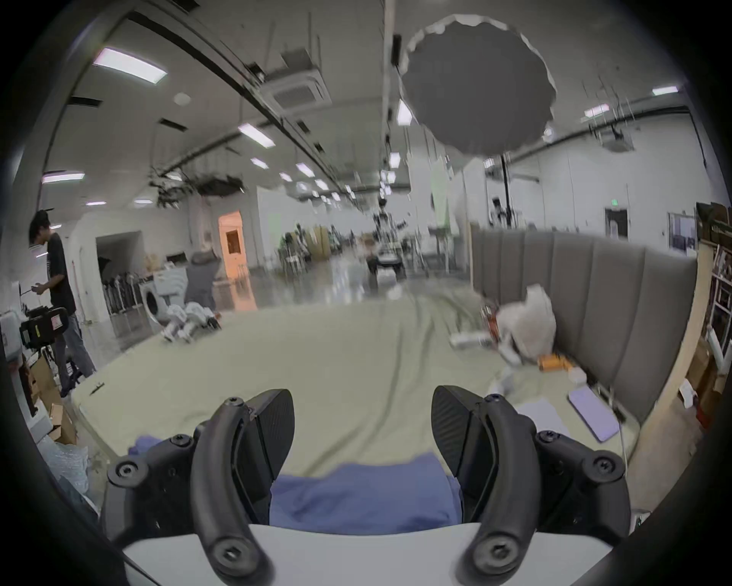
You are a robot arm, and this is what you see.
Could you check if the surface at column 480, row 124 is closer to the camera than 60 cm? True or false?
False.
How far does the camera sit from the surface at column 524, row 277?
66.0 cm.
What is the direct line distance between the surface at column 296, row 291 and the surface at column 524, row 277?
378.1 cm.
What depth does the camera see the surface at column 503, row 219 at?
398.8 cm.
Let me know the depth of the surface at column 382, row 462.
30.6 cm.
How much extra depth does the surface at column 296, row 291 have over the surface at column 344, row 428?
354.5 cm.
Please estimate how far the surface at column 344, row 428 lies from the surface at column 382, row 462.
11.2 cm.
